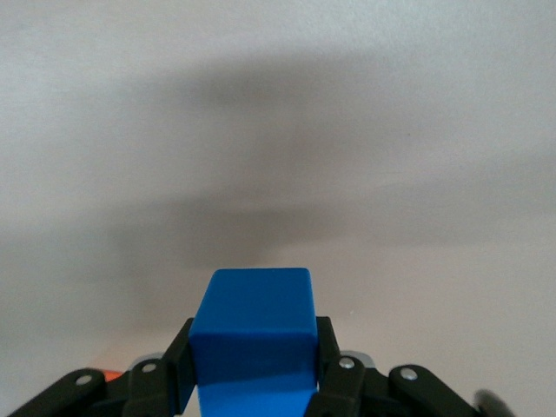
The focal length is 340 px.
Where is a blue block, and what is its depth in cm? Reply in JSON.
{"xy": [251, 334], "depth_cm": 12.8}
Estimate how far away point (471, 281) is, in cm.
28.9
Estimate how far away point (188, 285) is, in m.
0.325
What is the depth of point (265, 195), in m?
0.274
